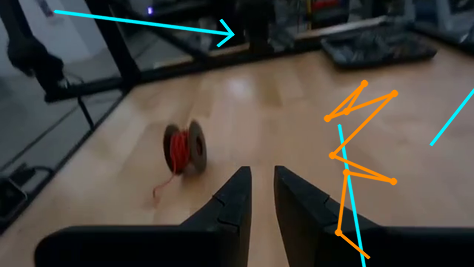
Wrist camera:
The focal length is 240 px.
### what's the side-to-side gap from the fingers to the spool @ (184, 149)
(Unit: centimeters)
It comes to 7.8 cm to the left.

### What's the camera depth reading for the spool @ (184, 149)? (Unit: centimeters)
The depth is 29.2 cm.

